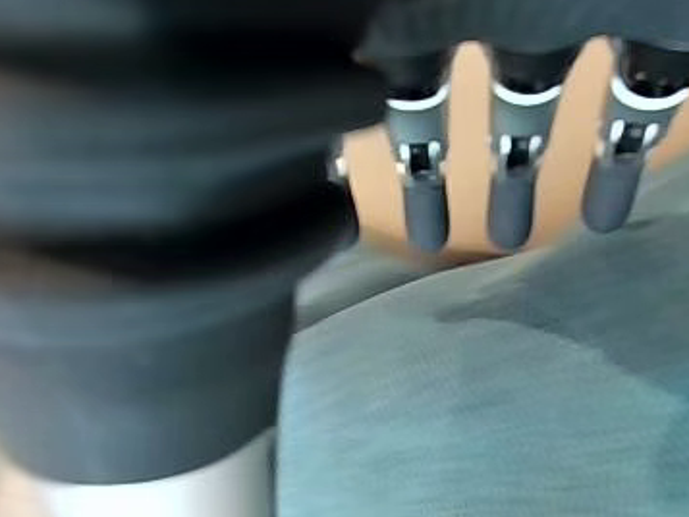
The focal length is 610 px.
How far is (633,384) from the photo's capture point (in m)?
0.161

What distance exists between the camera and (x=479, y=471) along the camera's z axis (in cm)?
16.7

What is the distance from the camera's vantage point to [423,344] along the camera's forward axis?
0.219 metres

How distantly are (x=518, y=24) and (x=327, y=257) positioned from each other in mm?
33

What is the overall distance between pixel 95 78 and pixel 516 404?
0.511ft

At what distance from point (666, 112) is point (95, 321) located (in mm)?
113

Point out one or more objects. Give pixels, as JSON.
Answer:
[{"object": "cushion", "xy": [614, 510]}]

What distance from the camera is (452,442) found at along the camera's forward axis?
198 mm

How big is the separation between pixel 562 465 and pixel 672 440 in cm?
3.1

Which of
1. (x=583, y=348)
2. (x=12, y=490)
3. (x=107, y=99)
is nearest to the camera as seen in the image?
(x=107, y=99)

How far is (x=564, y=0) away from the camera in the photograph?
0.066 metres

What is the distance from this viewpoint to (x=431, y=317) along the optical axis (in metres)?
0.226

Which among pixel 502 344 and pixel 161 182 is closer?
pixel 161 182

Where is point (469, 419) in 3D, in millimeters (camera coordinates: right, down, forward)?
(40, 52, 188)

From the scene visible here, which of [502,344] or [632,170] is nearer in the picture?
[632,170]

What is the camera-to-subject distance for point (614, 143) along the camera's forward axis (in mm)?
132

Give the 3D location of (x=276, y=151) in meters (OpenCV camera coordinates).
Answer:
(-0.005, -0.009, 0.053)

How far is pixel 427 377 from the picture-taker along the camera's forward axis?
8.48 inches
